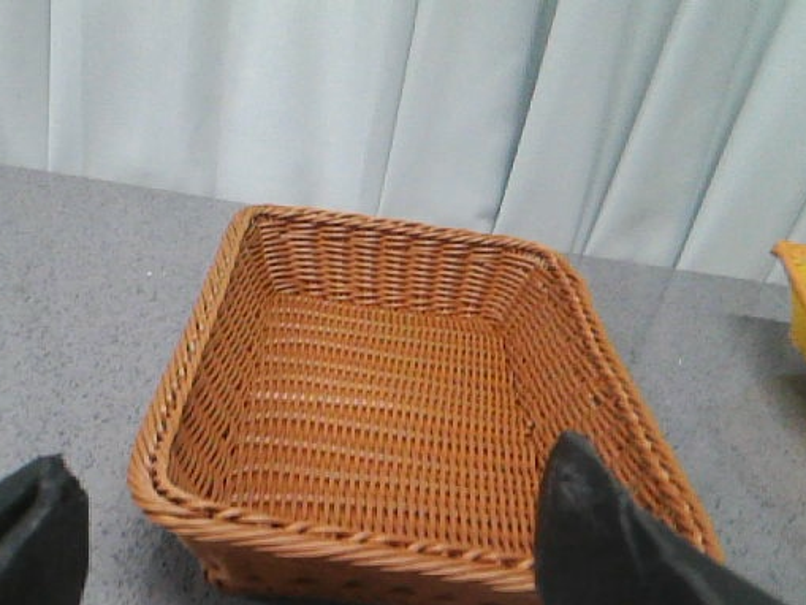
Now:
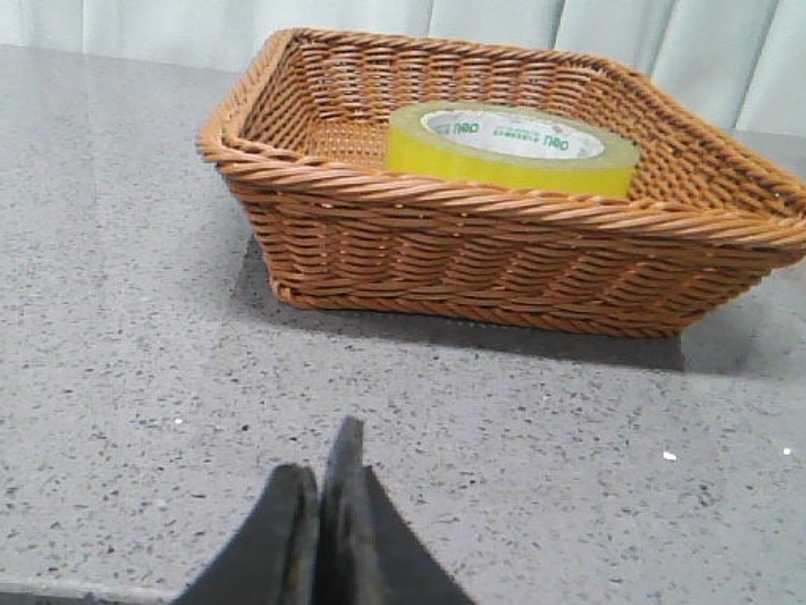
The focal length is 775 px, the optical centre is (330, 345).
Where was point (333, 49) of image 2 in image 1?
[290, 226]
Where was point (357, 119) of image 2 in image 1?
[311, 291]
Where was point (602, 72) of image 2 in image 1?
[544, 263]
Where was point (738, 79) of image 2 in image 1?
[681, 225]
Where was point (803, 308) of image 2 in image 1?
hidden
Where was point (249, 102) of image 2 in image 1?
[191, 373]
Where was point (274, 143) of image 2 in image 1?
[218, 381]
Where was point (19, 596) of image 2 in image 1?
out of view
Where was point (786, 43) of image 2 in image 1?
[727, 196]
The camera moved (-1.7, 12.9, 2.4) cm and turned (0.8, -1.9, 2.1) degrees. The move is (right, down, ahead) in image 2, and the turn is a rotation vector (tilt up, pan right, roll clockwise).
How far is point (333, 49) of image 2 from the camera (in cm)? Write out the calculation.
In image 1: (290, 226)
Lens distortion: small
Without the rotation = (290, 226) rotated by (-0.8, 1.9, -2.1) degrees = (312, 238)
Disparity in y = 238 - 49 = 189 px
Pixels from centre = 238 - 345 = -107 px
Depth = (focal length * move down - pixels from centre * move ahead) / disparity = (775 * 12.9 - (-107) * 2.4) / 189 = (9997.5 - (-256.8)) / 189 = 10254.3 / 189 = 54.3 cm
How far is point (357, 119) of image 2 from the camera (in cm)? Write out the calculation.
In image 1: (311, 291)
Lens distortion: small
Without the rotation = (311, 291) rotated by (-0.8, 1.9, -2.1) degrees = (335, 302)
Disparity in y = 302 - 119 = 183 px
Pixels from centre = 302 - 345 = -43 px
Depth = (focal length * move down - pixels from centre * move ahead) / disparity = (775 * 12.9 - (-43) * 2.4) / 183 = (9997.5 - (-103.2)) / 183 = 10100.7 / 183 = 55.2 cm
